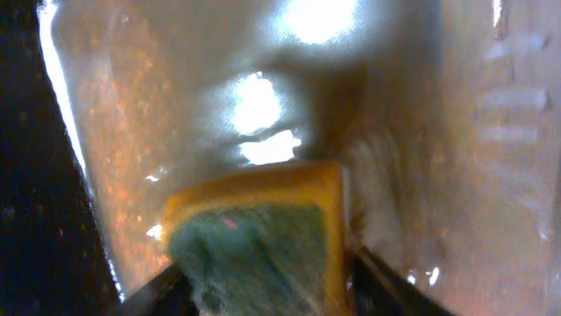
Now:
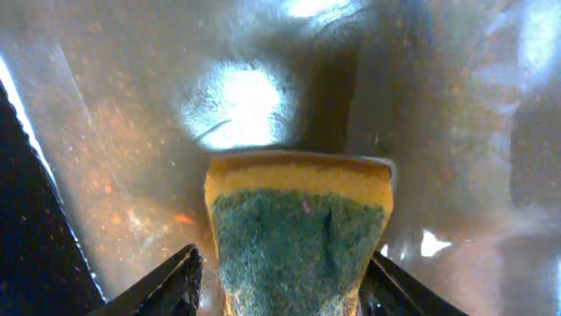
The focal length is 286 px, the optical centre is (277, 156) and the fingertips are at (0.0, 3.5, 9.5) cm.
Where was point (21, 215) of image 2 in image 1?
[59, 228]
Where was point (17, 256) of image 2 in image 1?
[51, 273]
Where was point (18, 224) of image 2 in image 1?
[57, 238]
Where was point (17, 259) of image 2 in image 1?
[49, 277]
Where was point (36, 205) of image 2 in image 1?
[75, 222]
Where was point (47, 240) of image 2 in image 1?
[81, 256]
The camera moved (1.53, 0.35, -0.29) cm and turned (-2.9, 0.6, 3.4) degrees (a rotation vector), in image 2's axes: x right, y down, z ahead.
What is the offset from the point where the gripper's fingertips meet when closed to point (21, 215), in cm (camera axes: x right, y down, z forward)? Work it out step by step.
In image 1: (59, 228)
Lens distortion: small
Without the rotation = (59, 228) rotated by (2.9, -0.6, -3.4) degrees = (61, 226)
Disparity in x = 61 − 21 = 40 px
Pixels from centre = 61 − 277 = -216 px
Depth = (focal length × move right − pixels from centre × move ahead) / disparity = (286 × 1.53 − (-216) × (-0.29)) / 40 = (437.58 − 62.64) / 40 = 374.94 / 40 = 9.4 cm
Right of the camera = (x − centre x) × depth / focal length = (21 − 277) × 9.4 / 286 = -8.4 cm
Down from the camera = (y − centre y) × depth / focal length = (215 − 156) × 9.4 / 286 = 1.9 cm
Offset = (right, down, depth) − fingertips = (-8.4, 1.9, 9.4) − (0.0, 3.5, 9.5) = (-8.4, -1.6, -0.1) cm
Between the fingers? no
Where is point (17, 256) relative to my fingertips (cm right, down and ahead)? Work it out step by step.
In image 1: (51, 273)
Lens distortion: small
Without the rotation = (51, 273) rotated by (2.9, -0.6, -3.4) degrees = (58, 270)
Disparity in x = 58 − 17 = 41 px
Pixels from centre = 58 − 277 = -219 px
Depth = (focal length × move right − pixels from centre × move ahead) / disparity = (286 × 1.53 − (-219) × (-0.29)) / 41 = (437.58 − 63.51) / 41 = 374.07 / 41 = 9.1 cm
Right of the camera = (x − centre x) × depth / focal length = (17 − 277) × 9.1 / 286 = -8.3 cm
Down from the camera = (y − centre y) × depth / focal length = (256 − 156) × 9.1 / 286 = 3.2 cm
Offset = (right, down, depth) − fingertips = (-8.3, 3.2, 9.1) − (0.0, 3.5, 9.5) = (-8.3, -0.3, -0.4) cm
Between the fingers? no
